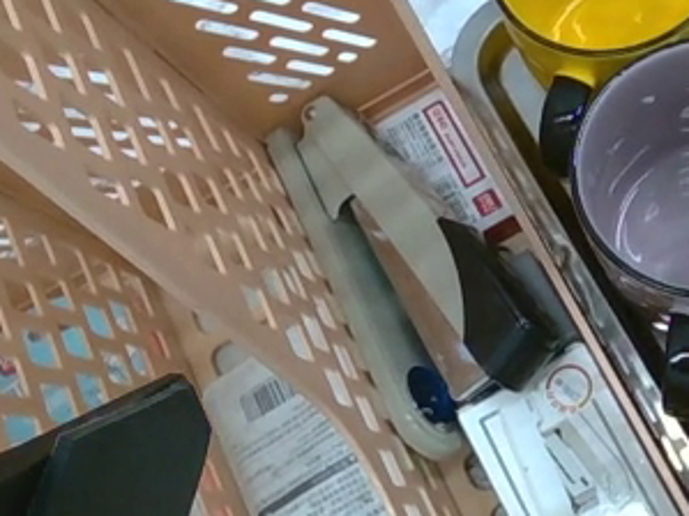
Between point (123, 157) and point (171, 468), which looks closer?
point (171, 468)

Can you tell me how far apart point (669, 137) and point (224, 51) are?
168mm

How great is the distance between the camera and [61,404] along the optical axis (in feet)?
1.018

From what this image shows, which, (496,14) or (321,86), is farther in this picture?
(496,14)

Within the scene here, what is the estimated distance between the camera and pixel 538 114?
1.263ft

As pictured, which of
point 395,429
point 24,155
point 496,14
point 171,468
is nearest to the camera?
point 171,468

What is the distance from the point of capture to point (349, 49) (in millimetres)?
360

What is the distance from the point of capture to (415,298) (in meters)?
0.339

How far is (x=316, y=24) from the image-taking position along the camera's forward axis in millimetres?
341

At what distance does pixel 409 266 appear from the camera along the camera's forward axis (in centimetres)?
34.5

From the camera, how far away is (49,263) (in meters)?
0.355

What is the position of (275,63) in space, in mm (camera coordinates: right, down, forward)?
(-25, -73, 351)

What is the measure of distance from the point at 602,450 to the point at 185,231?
160 millimetres

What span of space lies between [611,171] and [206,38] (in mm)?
151

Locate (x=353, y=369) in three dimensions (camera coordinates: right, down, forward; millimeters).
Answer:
(4, 40, 326)

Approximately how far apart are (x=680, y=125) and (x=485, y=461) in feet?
0.476

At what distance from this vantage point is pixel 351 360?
1.079 feet

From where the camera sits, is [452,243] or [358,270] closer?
[452,243]

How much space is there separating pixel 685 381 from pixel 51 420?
0.199 metres

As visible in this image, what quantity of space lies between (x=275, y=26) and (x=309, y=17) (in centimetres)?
1.3

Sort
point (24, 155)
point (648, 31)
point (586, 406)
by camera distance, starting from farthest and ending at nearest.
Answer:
1. point (648, 31)
2. point (586, 406)
3. point (24, 155)

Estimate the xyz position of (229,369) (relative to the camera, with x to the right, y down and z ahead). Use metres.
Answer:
(-0.049, 0.049, 0.409)

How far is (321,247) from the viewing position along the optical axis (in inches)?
14.19
